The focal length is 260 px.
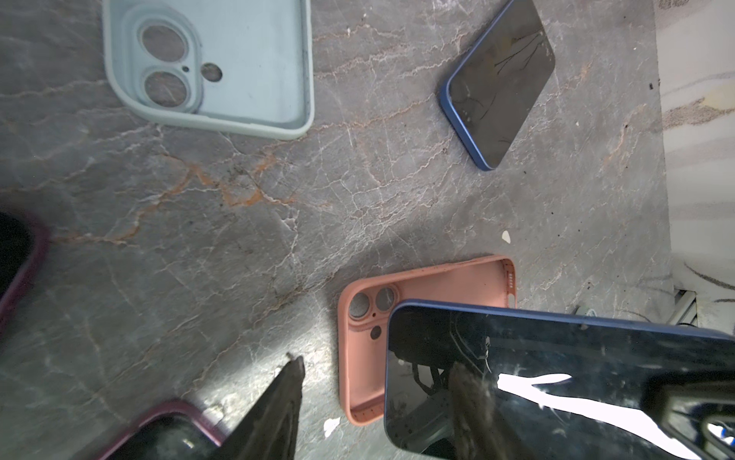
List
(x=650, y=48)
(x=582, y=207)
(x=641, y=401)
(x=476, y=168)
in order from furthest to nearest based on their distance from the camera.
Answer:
(x=650, y=48)
(x=582, y=207)
(x=476, y=168)
(x=641, y=401)

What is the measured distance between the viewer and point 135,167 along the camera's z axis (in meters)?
0.10

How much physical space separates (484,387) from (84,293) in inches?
6.52

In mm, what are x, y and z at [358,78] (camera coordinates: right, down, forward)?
(-10, -81, 150)

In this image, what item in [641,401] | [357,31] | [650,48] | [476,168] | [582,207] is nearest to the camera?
[641,401]

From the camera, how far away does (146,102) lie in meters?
0.10

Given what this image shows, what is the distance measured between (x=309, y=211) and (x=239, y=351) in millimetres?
71

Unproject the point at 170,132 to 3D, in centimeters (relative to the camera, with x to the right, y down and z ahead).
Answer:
(-8.6, -3.7, 10.8)

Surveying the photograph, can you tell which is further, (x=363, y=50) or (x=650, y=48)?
(x=650, y=48)

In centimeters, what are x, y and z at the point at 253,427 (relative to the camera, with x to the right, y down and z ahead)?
(-3.0, 4.6, 6.3)

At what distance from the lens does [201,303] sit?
11.3 centimetres

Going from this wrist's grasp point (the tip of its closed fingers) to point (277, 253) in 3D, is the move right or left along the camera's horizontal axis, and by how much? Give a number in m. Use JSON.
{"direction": "left", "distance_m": 0.049}

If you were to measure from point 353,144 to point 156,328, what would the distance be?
12.1 centimetres

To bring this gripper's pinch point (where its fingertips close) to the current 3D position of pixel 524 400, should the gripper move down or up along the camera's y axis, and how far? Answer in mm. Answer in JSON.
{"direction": "down", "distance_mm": 21}

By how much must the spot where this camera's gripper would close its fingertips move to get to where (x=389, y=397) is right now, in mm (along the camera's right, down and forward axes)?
(7, 30, 36)

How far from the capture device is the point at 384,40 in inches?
6.22

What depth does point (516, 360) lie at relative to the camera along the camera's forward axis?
0.11 m

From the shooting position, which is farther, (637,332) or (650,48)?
(650,48)

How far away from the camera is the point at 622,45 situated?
332mm

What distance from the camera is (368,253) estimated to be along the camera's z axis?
15.3 centimetres

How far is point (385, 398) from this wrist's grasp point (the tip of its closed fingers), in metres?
0.05

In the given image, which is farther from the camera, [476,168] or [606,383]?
[476,168]

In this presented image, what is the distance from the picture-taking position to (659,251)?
400mm

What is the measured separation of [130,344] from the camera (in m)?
0.10

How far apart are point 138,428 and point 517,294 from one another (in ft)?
0.81

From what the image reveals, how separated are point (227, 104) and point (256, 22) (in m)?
0.04

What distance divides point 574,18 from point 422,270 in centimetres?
31.1
